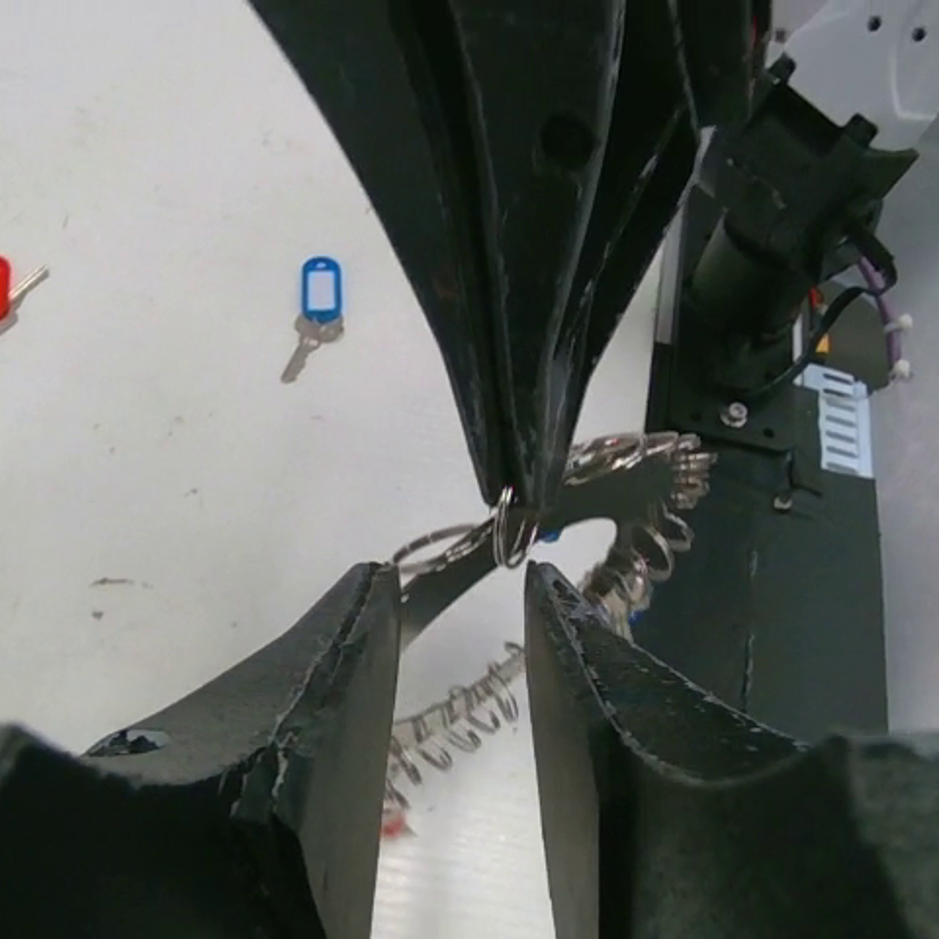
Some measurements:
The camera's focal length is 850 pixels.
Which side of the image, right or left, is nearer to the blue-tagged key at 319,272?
left
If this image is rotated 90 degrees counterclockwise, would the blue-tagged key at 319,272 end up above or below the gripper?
below
